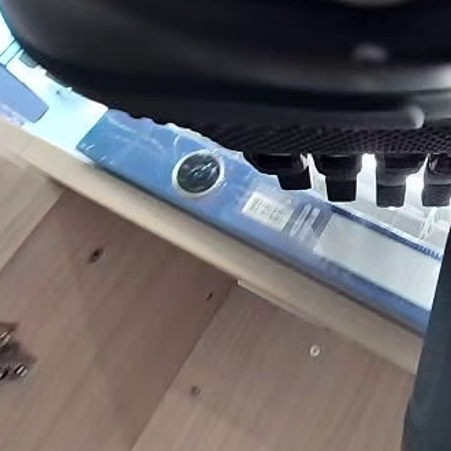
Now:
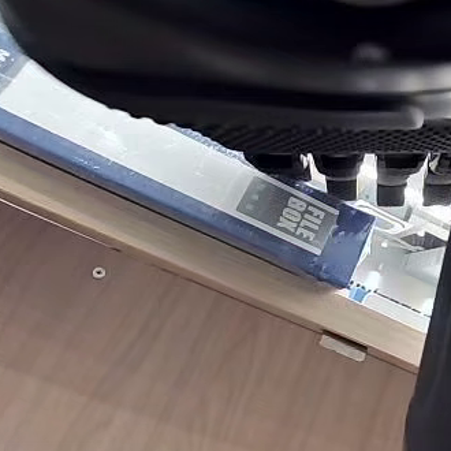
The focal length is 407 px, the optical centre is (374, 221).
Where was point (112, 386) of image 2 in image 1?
out of view
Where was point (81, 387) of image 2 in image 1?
out of view
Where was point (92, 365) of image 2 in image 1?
[310, 438]
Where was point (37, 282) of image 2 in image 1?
[270, 358]
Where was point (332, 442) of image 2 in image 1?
out of view
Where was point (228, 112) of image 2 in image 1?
on the gripper
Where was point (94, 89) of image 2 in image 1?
on the gripper
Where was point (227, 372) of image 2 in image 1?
out of view
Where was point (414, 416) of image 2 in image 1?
on the gripper
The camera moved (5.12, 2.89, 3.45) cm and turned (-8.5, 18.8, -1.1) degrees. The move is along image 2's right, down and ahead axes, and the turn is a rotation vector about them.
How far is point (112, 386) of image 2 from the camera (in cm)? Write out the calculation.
In image 1: out of view, so can't triangulate
Depth: about 38.5 cm
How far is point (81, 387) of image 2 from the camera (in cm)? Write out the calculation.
In image 1: out of view, so can't triangulate
Depth: about 37.7 cm
